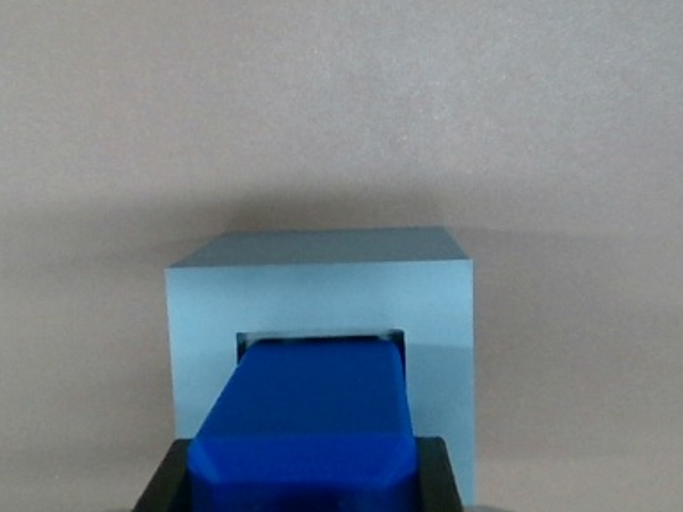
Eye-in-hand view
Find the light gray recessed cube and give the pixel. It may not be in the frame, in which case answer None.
(322, 281)
